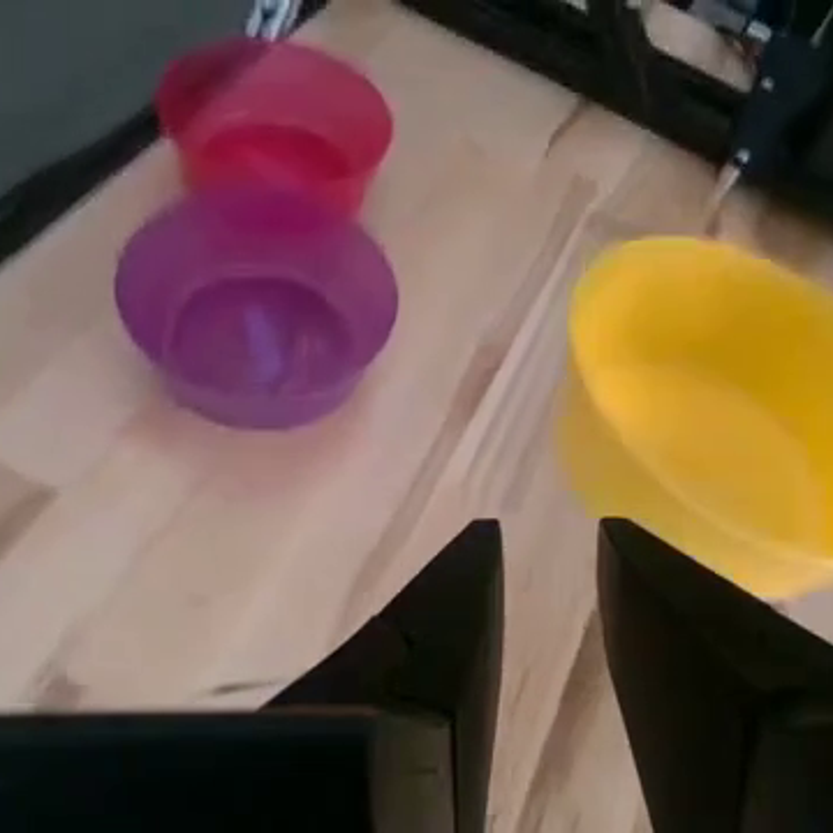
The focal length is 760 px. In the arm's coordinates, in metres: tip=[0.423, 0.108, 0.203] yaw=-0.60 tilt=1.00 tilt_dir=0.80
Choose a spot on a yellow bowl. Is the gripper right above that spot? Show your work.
Yellow bowl: at (748, 415)
Going straight down, the gripper lands at: (374, 794)
Error right in the picture ~ 0.099 m
Error up in the picture ~ 0.098 m
Picture right, in the arm's axes = (cos(yaw), sin(yaw)) = (cos(-0.60), sin(-0.60)) = (0.825, -0.565)
Picture up, in the arm's axes = (-sin(yaw), cos(yaw)) = (0.565, 0.825)
Move = error right * picture right + error up * picture up = 0.099 * (0.825, -0.565) + 0.098 * (0.565, 0.825) = (0.137, 0.025) m
New position = tip + move = (0.423, 0.108) + (0.137, 0.025) = (0.560, 0.133) m
Distance to move = sqrt(0.137**2 + 0.025**2) = 0.139 m
Lined up (within 0.02 m)? 0.139 >= 0.02, so no
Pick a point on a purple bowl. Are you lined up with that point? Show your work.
Purple bowl: at (255, 288)
Going straight down, the gripper lands at: (374, 794)
Error right in the picture ~ -0.082 m
Error up in the picture ~ 0.228 m
Picture right, in the arm's axes = (cos(yaw), sin(yaw)) = (cos(-0.60), sin(-0.60)) = (0.825, -0.565)
Picture up, in the arm's axes = (-sin(yaw), cos(yaw)) = (0.565, 0.825)
Move = error right * picture right + error up * picture up = -0.082 * (0.825, -0.565) + 0.228 * (0.565, 0.825) = (0.061, 0.234) m
New position = tip + move = (0.423, 0.108) + (0.061, 0.234) = (0.484, 0.342) m
Distance to move = sqrt(0.061**2 + 0.234**2) = 0.242 m
Lined up (within 0.02 m)? 0.242 >= 0.02, so no
